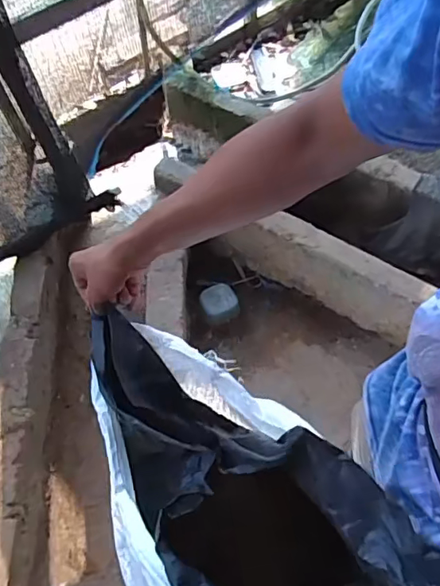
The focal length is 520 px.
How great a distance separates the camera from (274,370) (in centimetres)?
151.9

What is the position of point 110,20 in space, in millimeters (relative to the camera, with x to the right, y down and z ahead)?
(-427, -1069, 2048)

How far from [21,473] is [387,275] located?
1053 mm

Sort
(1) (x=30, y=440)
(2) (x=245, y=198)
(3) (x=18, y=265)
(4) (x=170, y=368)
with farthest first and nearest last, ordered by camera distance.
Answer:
(3) (x=18, y=265) > (1) (x=30, y=440) > (4) (x=170, y=368) > (2) (x=245, y=198)

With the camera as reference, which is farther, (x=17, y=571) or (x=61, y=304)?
(x=61, y=304)

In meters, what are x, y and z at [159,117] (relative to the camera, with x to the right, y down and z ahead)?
(-0.232, -0.676, 2.005)

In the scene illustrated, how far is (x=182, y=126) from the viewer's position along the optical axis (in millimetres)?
1966

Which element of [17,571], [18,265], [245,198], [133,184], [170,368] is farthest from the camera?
[133,184]

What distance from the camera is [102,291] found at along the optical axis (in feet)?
1.941

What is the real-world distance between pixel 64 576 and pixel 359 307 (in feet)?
3.420

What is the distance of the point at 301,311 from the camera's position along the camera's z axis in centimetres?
159.0

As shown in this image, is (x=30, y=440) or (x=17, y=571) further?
(x=30, y=440)

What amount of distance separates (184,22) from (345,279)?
163.1cm

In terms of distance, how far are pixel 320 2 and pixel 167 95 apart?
42.92 inches

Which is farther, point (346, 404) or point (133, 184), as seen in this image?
point (133, 184)

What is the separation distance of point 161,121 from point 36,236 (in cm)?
72.8

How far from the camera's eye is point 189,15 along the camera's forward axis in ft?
7.820

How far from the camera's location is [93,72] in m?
2.204

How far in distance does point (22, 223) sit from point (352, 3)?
5.338 feet

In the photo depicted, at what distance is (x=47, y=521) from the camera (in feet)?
4.319

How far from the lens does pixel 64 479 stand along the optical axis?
139.2 cm

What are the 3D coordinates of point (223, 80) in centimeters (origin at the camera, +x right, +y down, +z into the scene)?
(1.3, -85.8, 210.9)

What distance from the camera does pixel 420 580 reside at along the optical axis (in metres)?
0.438
